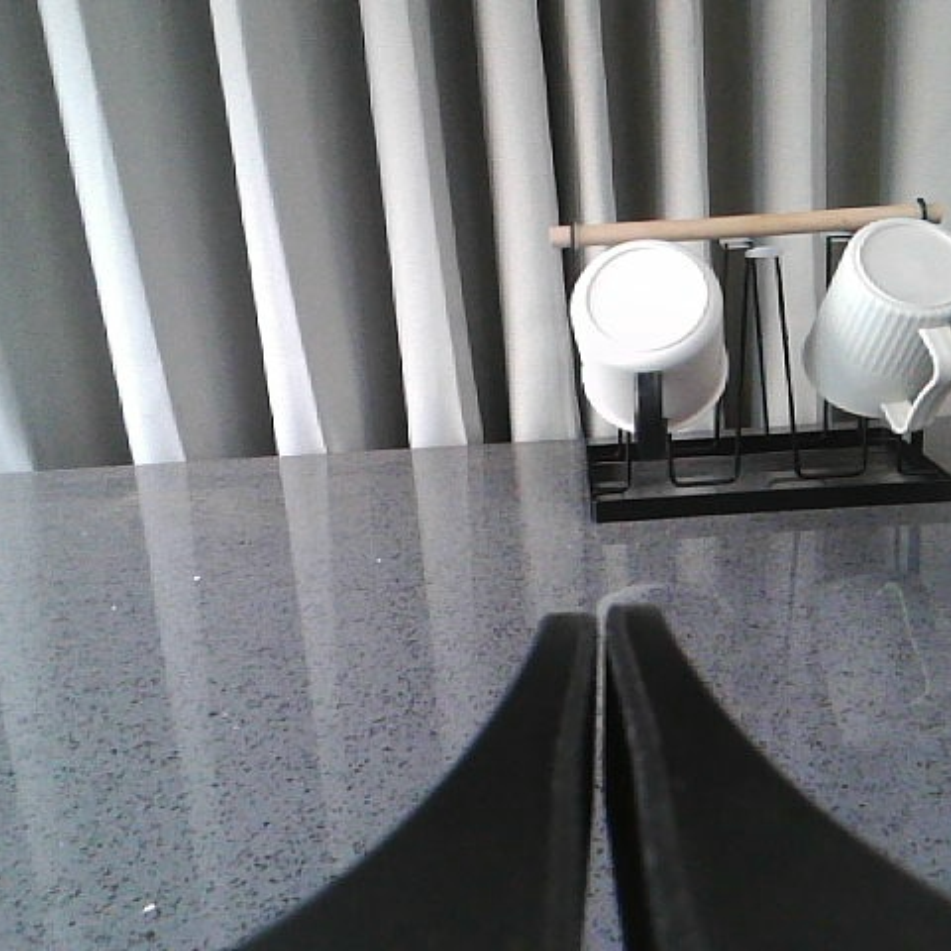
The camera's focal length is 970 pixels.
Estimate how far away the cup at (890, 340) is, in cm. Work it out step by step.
True span ≈ 11.7 cm
Edges: (859, 415), (938, 229)
Span in pixels = √((938 - 859)² + (415 - 229)²) = 202 px
Distance from the camera = focal length × true span / span in pixels = 970 × 11.7 / 202 = 56.2 cm
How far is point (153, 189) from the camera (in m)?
0.737
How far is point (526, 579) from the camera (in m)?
0.522
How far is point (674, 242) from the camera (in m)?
0.616
